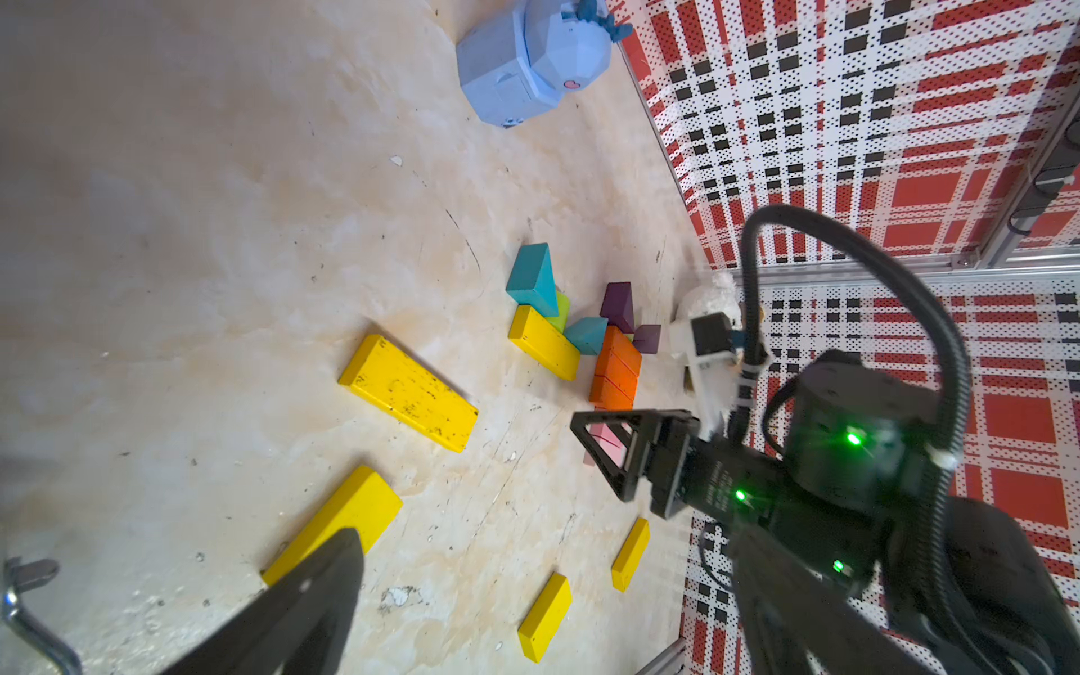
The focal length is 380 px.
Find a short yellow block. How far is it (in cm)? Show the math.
Pixel: (624, 568)
Opposite edges: (615, 586), (647, 521)
Size in pixels = sqrt((647 - 615)^2 + (586 - 521)^2) = 72 px
Real size ≈ 9.3 cm
Distance from the camera = focal length * real size / size in pixels = 380 * 9.3 / 72 = 49.1 cm
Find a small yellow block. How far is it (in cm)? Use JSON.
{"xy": [534, 333], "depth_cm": 31.5}
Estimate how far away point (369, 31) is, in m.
0.211
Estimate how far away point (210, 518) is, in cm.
16.1
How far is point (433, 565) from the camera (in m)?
0.255
